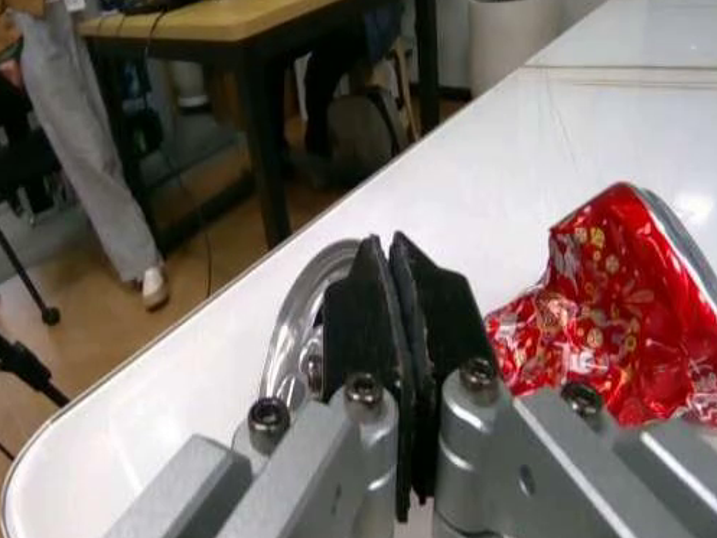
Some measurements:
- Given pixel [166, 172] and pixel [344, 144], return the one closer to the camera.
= pixel [344, 144]
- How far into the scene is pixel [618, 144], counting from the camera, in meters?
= 0.27
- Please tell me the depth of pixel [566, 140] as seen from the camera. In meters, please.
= 0.29
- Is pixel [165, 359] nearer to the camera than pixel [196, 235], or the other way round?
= pixel [165, 359]
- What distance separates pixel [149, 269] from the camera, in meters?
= 1.71
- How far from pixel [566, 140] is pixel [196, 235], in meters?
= 1.96
